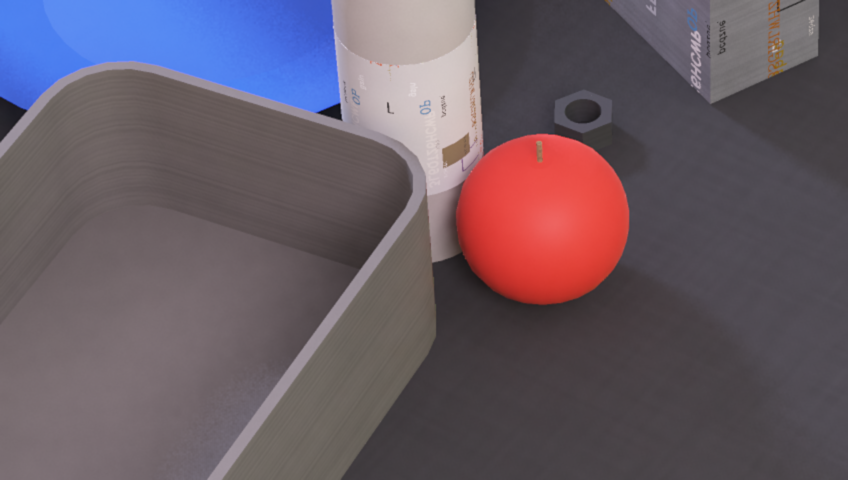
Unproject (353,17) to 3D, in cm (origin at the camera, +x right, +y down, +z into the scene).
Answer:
(-2.9, -9.2, 156.9)

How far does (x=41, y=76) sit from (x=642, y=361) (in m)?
0.326

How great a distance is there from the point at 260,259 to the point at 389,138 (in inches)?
4.04

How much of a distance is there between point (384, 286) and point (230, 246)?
0.137 meters

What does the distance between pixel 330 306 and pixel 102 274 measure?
0.340 ft

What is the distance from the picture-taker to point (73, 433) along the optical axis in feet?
5.213

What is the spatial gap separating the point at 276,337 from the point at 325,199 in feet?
0.208

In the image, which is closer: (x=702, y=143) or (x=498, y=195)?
(x=498, y=195)

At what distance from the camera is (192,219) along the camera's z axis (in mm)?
1681

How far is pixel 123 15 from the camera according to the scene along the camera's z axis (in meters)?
1.784

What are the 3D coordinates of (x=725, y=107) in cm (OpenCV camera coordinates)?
(13.7, -6.0, 172.0)

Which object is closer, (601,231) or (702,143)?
(601,231)

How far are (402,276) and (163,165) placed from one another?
0.156 meters

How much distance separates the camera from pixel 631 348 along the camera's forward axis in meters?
1.612

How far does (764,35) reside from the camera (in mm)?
1712

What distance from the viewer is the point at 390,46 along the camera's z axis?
1571mm

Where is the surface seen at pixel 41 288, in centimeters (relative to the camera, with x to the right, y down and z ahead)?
(-16.7, 2.1, 165.4)

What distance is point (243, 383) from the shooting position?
1605 millimetres

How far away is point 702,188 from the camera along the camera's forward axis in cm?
168.1

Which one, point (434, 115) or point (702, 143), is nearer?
point (434, 115)

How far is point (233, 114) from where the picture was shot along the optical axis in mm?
1623
